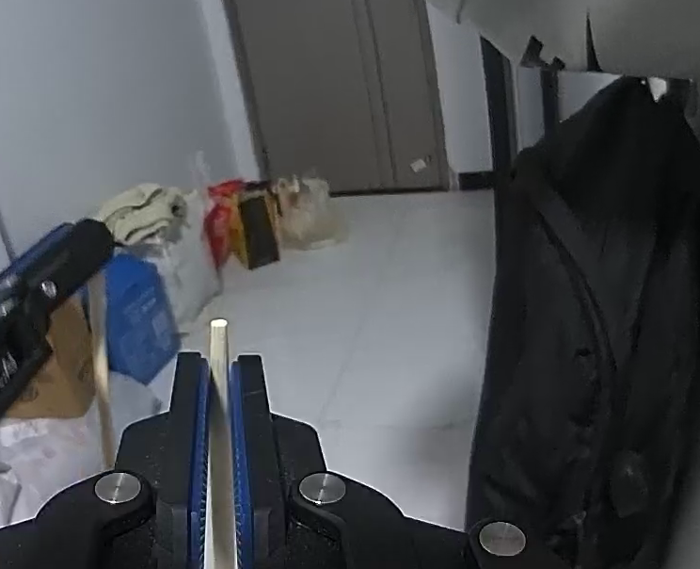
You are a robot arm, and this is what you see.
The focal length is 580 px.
Question: How much distance separates the camera from the spot at (173,155)?
a. 10.0 ft
b. 6.6 ft
c. 4.4 ft
d. 2.9 ft
Answer: b.

Question: Determine the distance from the spot at (487,479) to the spot at (615,547).
a. 0.6 ft
b. 0.4 ft
Answer: b.

Question: depth check: the spot at (189,149) vs the spot at (487,479), which is farther
a. the spot at (487,479)
b. the spot at (189,149)
Answer: b.

